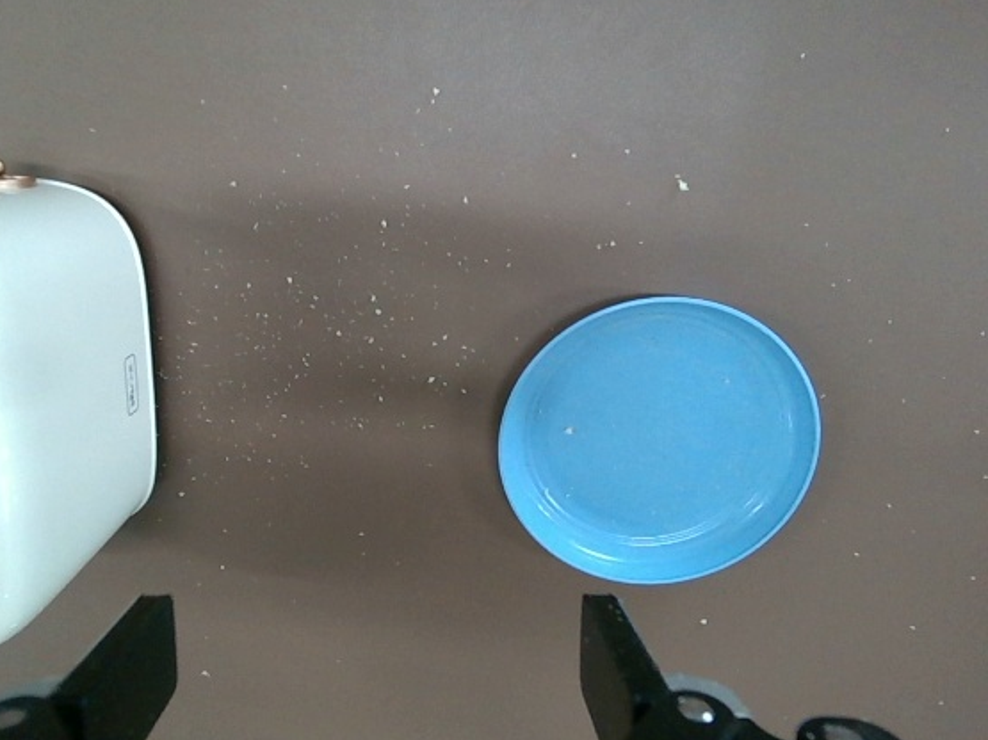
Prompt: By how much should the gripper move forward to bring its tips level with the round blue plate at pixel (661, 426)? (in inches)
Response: 11.1 inches in the pointing direction.

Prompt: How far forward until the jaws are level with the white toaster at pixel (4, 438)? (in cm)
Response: About 14.3 centimetres along the axis.

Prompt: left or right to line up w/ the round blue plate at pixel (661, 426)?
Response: Right, judging by the image.

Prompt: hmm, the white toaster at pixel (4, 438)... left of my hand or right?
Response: Going by the photo, left.

